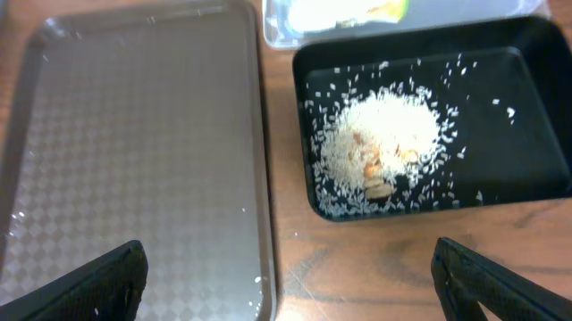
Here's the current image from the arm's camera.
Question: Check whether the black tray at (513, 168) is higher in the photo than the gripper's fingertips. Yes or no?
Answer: yes

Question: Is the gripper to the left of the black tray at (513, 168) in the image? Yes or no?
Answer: yes

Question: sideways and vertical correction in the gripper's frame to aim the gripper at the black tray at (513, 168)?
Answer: right by 0.230 meters and down by 0.057 meters

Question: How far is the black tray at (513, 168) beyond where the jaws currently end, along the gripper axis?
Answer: 0.188 meters

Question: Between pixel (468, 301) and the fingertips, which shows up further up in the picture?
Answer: the fingertips

